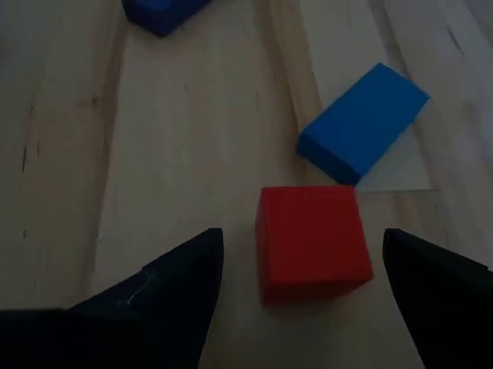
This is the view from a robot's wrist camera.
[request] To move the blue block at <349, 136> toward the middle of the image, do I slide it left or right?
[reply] left
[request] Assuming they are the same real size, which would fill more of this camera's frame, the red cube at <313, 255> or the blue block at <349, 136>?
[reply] the red cube
